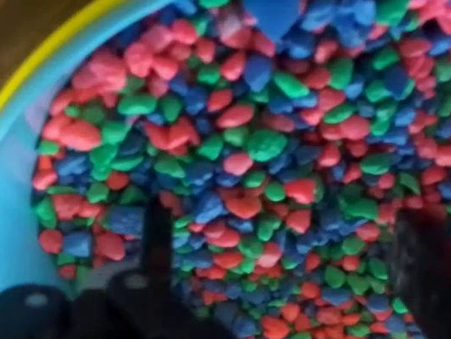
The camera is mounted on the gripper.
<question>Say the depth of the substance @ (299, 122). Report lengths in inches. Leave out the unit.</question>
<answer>6.5</answer>
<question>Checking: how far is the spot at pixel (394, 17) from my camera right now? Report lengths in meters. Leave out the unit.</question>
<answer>0.140</answer>
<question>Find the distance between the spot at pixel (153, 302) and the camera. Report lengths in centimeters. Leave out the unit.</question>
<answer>11.4</answer>
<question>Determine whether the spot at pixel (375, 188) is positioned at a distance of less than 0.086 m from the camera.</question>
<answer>no</answer>
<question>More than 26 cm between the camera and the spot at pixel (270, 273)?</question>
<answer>no</answer>
